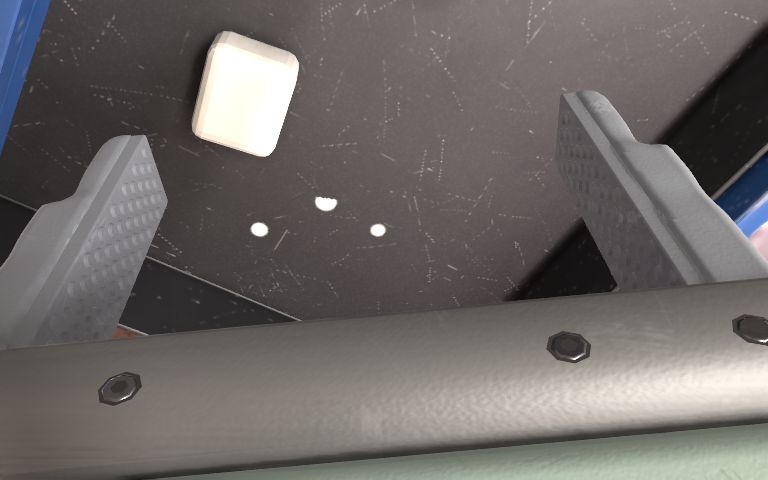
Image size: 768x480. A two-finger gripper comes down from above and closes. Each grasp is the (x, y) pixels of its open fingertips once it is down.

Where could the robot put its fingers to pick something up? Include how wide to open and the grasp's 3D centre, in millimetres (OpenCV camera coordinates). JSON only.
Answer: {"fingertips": [[187, 67], [306, 106]], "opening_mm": 72, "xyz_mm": [-81, -91, 384]}

